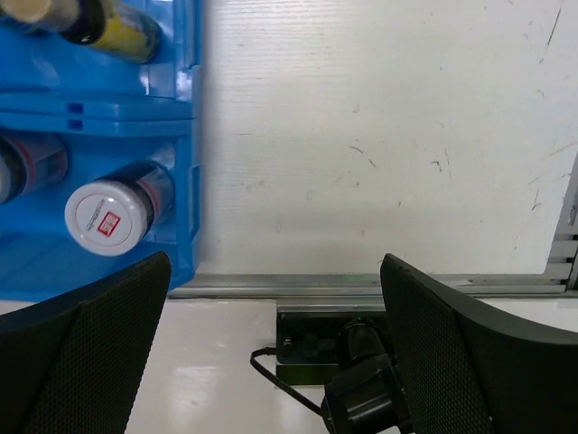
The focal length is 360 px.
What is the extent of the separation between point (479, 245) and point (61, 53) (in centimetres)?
46.7

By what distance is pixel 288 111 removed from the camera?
346 millimetres

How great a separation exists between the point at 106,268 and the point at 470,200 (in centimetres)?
37.6

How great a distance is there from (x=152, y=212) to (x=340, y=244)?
0.200 meters

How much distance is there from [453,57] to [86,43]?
0.309 metres

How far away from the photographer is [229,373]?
443 millimetres

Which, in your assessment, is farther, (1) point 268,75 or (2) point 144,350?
(1) point 268,75

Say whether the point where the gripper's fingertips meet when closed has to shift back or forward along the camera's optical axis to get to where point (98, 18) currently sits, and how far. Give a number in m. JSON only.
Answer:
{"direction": "forward", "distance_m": 0.071}

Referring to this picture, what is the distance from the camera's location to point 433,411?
0.310 feet

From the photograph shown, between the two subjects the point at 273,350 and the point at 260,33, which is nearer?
the point at 260,33

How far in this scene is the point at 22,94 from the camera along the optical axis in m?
0.235

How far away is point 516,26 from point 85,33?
35.9 centimetres

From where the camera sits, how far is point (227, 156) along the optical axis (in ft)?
1.180

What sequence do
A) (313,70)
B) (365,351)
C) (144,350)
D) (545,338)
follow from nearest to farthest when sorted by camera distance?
(545,338)
(144,350)
(313,70)
(365,351)

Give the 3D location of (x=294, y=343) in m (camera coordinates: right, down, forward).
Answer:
(0.007, 0.148, 0.433)

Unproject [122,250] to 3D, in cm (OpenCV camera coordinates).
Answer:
(-13.4, 2.3, 28.3)

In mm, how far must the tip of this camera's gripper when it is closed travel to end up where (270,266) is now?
254

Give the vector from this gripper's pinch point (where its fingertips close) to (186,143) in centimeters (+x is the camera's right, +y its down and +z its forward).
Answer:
(-8.0, -8.3, 14.9)

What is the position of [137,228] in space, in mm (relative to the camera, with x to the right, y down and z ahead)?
(-119, 5, 278)

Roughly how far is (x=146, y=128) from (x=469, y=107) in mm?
299

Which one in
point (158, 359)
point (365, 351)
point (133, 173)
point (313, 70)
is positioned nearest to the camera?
point (133, 173)

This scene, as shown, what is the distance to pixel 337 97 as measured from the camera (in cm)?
34.2

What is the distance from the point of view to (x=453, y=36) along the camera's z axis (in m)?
0.326

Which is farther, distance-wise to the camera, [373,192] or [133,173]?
[373,192]

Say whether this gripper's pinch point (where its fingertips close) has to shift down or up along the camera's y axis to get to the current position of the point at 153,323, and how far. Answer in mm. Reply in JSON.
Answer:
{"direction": "down", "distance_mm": 21}

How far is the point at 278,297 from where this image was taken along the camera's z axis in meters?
0.416

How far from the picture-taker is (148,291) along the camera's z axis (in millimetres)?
128
